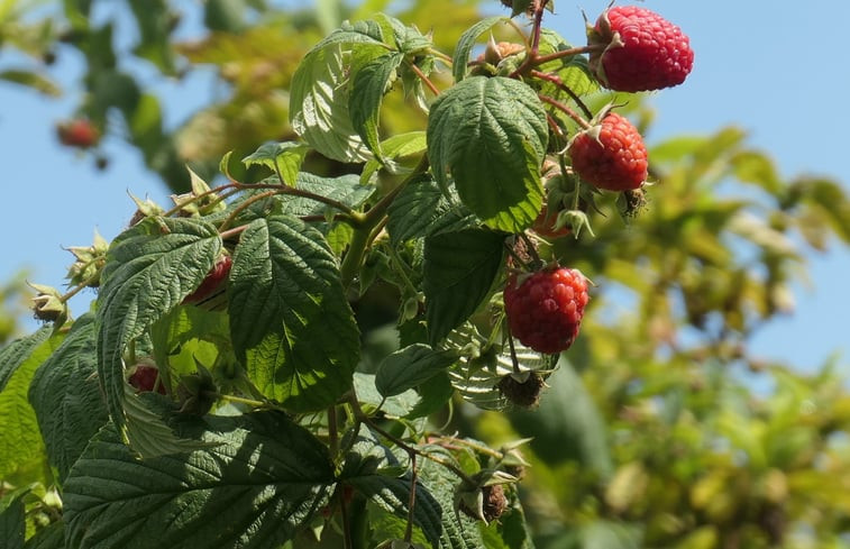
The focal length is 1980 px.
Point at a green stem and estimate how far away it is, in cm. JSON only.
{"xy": [371, 227], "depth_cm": 48.2}
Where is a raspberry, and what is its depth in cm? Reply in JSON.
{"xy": [639, 51], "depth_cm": 46.2}
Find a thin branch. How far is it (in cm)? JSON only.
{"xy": [564, 90], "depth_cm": 47.4}
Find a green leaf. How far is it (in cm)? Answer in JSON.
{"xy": [146, 290], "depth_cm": 43.5}
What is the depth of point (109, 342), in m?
0.43
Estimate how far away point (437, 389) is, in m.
0.52
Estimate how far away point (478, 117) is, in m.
0.43
